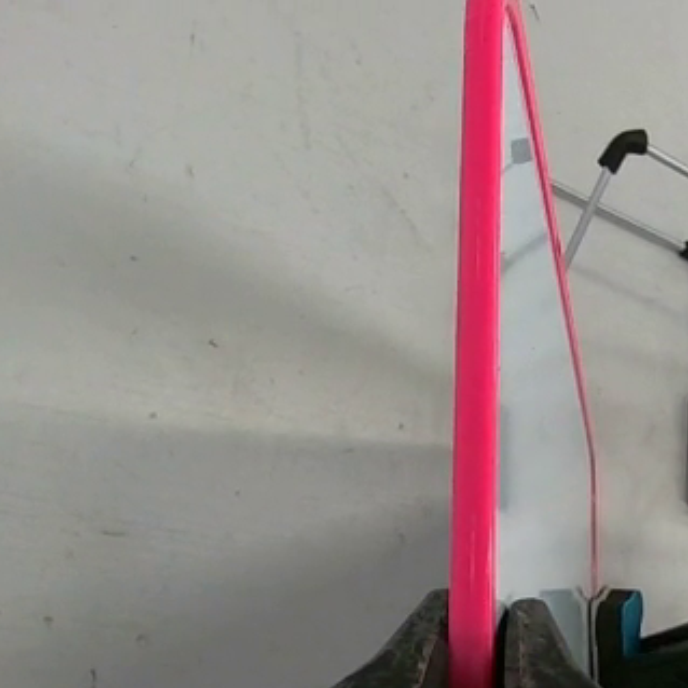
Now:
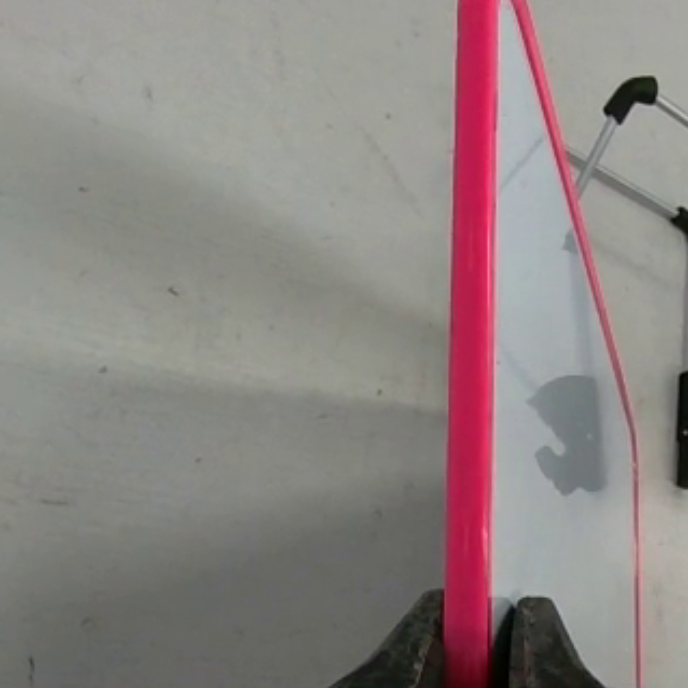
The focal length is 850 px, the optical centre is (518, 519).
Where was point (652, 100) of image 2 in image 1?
[643, 150]
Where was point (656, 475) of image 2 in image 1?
[670, 496]
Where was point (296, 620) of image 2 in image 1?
[327, 635]
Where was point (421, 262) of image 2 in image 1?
[438, 305]
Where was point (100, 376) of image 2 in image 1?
[150, 421]
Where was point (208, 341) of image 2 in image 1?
[244, 386]
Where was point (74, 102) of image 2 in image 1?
[126, 183]
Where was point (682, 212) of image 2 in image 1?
out of view
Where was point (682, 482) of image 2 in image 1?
out of view
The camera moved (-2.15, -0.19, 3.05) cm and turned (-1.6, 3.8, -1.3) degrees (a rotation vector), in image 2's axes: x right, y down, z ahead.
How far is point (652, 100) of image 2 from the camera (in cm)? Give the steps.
Same point in image 1: (643, 150)
Lens distortion: small
With the camera's turn undone = (643, 150) rotated by (1.6, -3.8, 1.3) degrees = (596, 127)
Disparity in x = 596 - 652 = -56 px
Pixels from centre = 596 - 518 = 78 px
Depth = (focal length · move right - pixels from centre · move ahead) / disparity = (850 · (-2.15) - 78 · 3.05) / (-56) = (-1827.5 - 237.9) / (-56) = -2065.4 / (-56) = 36.9 cm
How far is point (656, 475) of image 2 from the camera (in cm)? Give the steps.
Same point in image 1: (670, 496)
Lens distortion: small
With the camera's turn undone = (670, 496) rotated by (1.6, -3.8, 1.3) degrees = (613, 475)
Disparity in x = 613 - 656 = -43 px
Pixels from centre = 613 - 518 = 95 px
Depth = (focal length · move right - pixels from centre · move ahead) / disparity = (850 · (-2.15) - 95 · 3.05) / (-43) = (-1827.5 - 289.75) / (-43) = -2117.25 / (-43) = 49.2 cm
